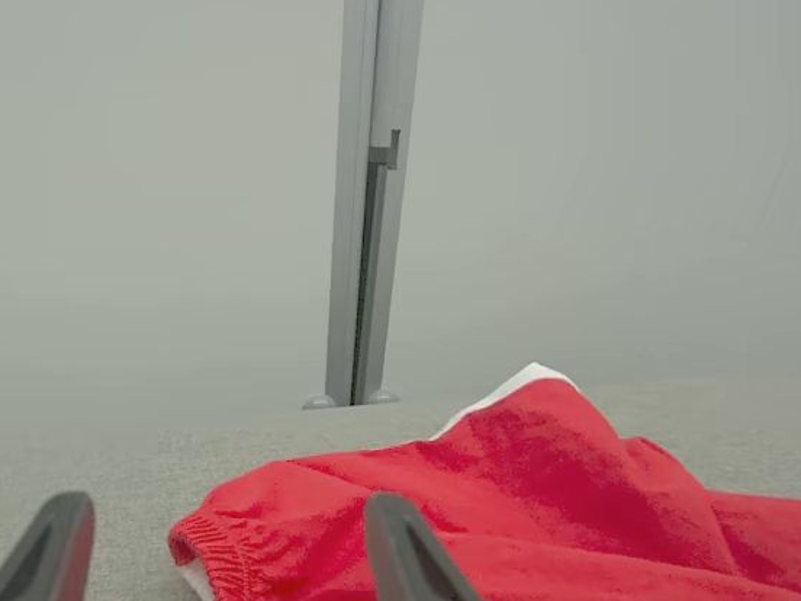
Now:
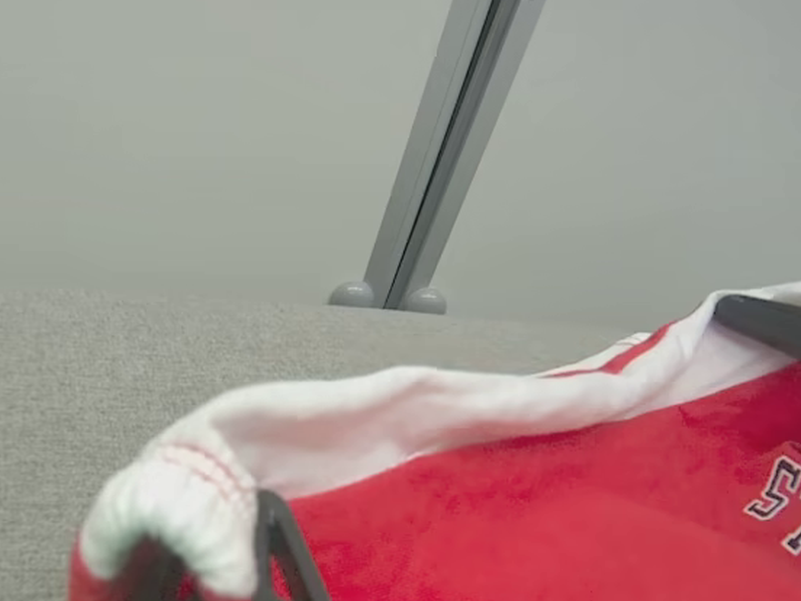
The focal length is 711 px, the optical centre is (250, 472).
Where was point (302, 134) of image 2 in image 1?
[249, 300]
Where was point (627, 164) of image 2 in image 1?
[513, 267]
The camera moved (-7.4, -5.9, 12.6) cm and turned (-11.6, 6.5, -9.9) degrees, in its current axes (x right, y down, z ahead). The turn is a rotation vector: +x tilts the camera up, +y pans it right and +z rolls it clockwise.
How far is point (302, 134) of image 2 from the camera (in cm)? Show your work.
In image 1: (249, 300)
Lens distortion: small
Corrected for the turn = (249, 300) rotated by (11.6, -6.5, 9.9) degrees = (210, 132)
Shift in x = 210 - 302 = -92 px
Pixels from centre = 210 - 250 = -40 px
Depth = (focal length * move right - pixels from centre * move ahead) / shift = (711 * (-7.4) - (-40) * 12.6) / (-92) = (-5261.4 - (-504)) / (-92) = -4757.4 / (-92) = 51.7 cm
